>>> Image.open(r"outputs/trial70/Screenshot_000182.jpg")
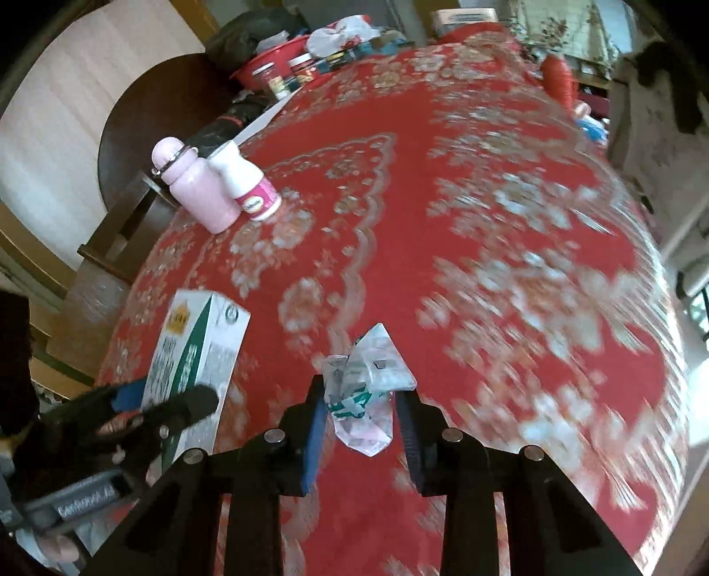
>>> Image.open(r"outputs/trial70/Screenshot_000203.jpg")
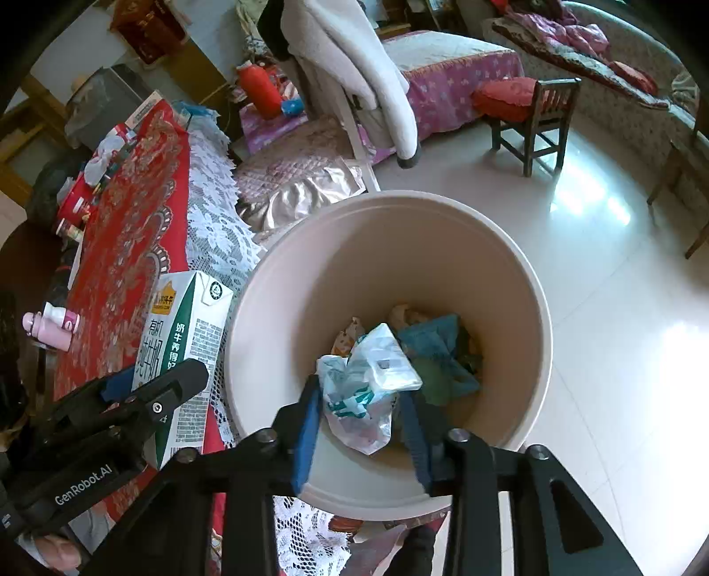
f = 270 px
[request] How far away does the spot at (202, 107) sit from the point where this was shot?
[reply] about 670 mm
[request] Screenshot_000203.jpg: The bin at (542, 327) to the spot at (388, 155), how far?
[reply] about 1261 mm
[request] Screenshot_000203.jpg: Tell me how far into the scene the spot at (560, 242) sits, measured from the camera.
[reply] about 813 mm
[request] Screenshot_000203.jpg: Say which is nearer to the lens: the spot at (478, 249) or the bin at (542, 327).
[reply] the bin at (542, 327)
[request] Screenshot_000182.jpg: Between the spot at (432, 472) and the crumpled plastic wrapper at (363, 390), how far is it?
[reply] about 38 mm
